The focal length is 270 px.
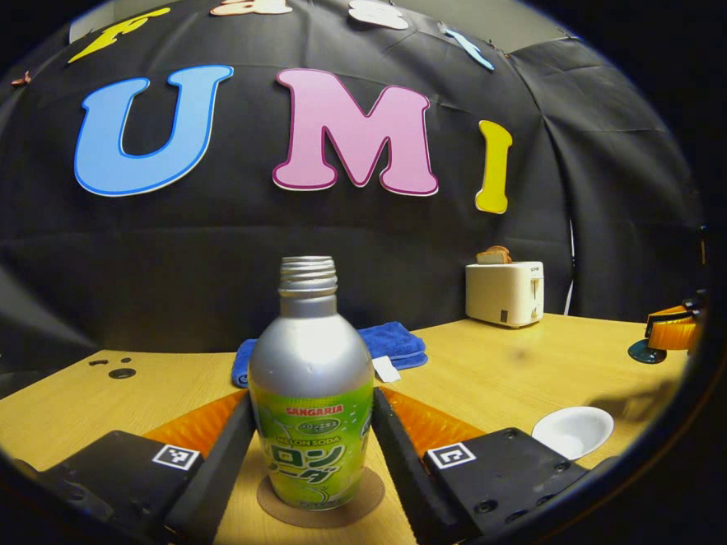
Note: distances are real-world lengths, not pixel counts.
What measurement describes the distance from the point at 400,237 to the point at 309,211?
0.052m

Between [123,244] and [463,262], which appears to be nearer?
[123,244]

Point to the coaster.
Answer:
(323,518)

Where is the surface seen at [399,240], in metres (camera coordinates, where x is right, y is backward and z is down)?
(0.020, -0.141, -0.019)

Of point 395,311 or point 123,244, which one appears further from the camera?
point 395,311

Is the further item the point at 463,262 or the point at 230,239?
the point at 463,262

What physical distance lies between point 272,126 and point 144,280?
103 mm

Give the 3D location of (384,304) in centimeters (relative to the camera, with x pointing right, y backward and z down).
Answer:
(1.2, -14.7, 2.0)

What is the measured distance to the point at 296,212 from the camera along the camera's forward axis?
114 mm

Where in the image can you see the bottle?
(311, 398)

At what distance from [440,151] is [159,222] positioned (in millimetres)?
159

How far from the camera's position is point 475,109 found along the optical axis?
14.9 cm

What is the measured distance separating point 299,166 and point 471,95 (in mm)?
157

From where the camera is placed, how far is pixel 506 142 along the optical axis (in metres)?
0.166

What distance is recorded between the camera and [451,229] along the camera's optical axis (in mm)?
155

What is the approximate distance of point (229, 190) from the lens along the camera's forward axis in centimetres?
9.9

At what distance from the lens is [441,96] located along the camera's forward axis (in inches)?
5.31

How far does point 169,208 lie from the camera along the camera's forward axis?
9.0 cm

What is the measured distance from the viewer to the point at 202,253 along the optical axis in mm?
101
